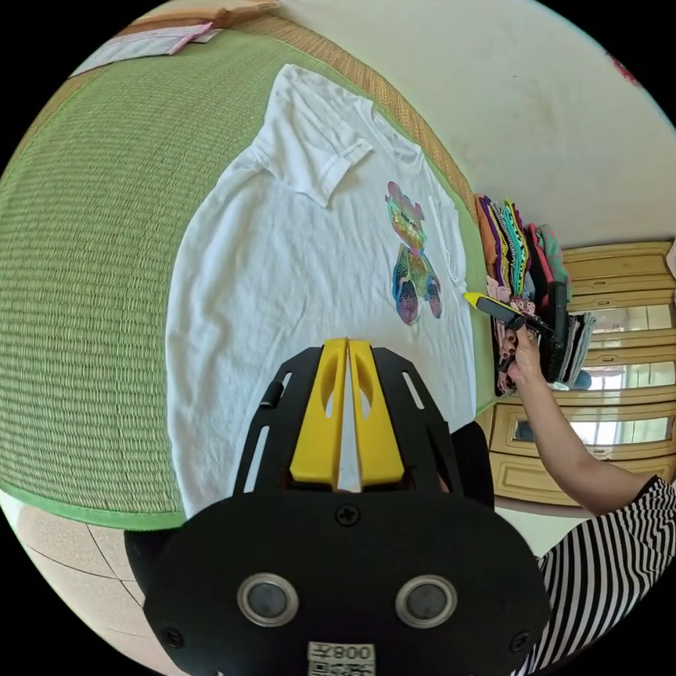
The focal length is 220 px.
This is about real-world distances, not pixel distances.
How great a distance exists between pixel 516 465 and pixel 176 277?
203.3cm

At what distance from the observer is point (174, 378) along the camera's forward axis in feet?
0.43

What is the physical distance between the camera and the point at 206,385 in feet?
0.48

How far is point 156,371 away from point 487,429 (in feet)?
6.27

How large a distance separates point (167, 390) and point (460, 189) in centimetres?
105.6

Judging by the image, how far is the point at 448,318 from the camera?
0.43 meters

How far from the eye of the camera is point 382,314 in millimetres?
290

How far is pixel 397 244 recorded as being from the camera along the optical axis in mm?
330

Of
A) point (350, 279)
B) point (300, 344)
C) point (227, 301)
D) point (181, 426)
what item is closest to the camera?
point (181, 426)

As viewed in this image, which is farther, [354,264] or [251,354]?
[354,264]

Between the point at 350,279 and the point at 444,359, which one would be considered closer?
the point at 350,279

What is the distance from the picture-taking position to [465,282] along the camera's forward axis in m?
0.50

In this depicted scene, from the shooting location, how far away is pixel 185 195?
0.470 feet

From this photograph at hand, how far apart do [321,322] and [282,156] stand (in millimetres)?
197

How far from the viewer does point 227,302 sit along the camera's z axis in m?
0.16

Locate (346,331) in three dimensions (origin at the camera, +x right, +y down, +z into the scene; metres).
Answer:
(0.009, -0.008, 0.244)

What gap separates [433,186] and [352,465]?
2.158 ft

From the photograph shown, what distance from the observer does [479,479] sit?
15.48 inches

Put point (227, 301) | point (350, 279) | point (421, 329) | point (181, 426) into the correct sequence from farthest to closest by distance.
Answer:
point (421, 329) → point (350, 279) → point (227, 301) → point (181, 426)

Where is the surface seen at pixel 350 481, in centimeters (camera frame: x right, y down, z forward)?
(1.4, 16.7, 22.2)

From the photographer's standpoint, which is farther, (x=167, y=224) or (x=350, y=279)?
(x=350, y=279)

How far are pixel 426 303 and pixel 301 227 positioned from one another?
0.832ft

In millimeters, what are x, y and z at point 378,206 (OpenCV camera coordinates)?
(61, -207, 309)
